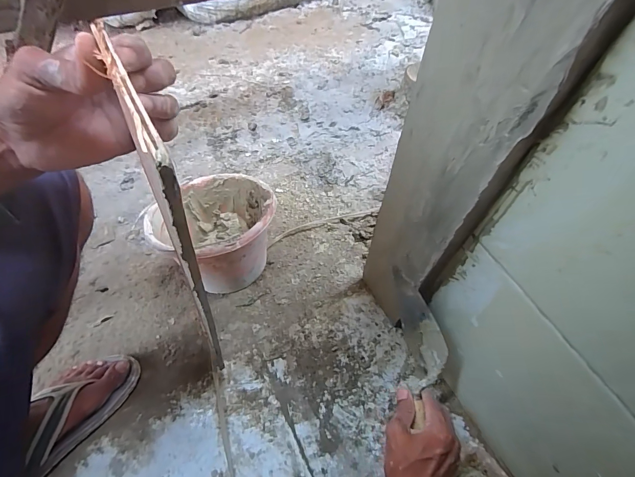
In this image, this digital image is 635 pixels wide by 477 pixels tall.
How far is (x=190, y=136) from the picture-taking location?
977 millimetres

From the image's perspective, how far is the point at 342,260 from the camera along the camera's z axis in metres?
0.724

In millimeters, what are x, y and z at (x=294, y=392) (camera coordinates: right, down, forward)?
(-38, 255, 566)

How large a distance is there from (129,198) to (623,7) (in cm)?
94.1

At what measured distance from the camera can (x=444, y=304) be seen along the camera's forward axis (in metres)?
0.474

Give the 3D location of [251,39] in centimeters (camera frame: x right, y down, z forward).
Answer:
(-23.6, -70.8, 121.9)

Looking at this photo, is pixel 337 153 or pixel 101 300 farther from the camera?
pixel 337 153

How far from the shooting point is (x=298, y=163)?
93.2cm

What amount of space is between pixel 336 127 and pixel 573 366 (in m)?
0.838

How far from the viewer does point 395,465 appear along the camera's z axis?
1.284 feet

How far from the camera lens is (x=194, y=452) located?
520 mm

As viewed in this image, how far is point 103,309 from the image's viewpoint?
703 mm

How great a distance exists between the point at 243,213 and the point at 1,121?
51.7 centimetres

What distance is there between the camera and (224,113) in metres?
1.020

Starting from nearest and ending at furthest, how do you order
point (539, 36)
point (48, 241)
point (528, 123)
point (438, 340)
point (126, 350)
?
point (539, 36), point (528, 123), point (48, 241), point (438, 340), point (126, 350)

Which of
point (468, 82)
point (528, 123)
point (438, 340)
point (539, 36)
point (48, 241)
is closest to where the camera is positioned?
point (539, 36)

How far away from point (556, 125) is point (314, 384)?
494 mm

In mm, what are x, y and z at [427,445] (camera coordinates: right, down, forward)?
(125, 235, 389)

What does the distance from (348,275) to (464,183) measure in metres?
0.407

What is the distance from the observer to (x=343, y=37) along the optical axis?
1.214 m

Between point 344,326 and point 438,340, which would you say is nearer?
point 438,340

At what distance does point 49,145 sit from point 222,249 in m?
0.315

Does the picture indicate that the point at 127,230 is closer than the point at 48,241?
No
